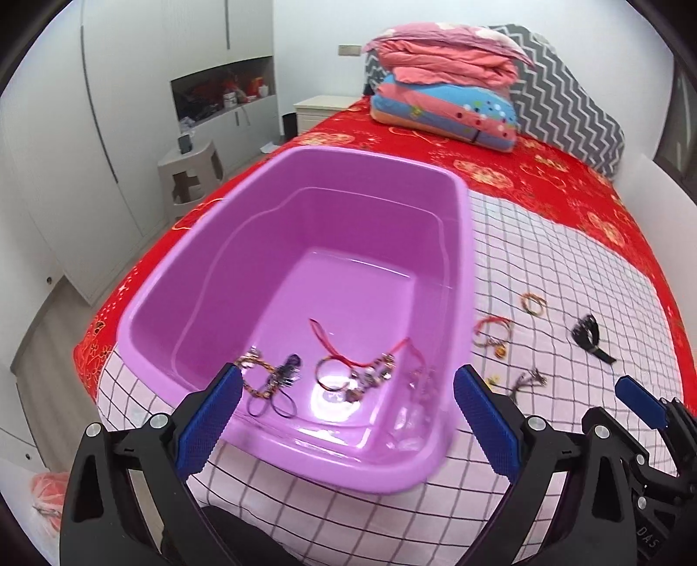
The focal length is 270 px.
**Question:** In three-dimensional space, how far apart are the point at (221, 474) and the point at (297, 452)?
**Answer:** 22.1 centimeters

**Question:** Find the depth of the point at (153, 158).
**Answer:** 106.9 centimeters

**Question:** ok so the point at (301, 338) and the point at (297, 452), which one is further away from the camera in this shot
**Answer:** the point at (301, 338)

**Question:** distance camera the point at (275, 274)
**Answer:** 38.5 centimeters

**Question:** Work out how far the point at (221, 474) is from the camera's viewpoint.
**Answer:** 23.4 centimeters

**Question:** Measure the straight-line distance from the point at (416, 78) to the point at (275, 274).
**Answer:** 96.4 centimeters

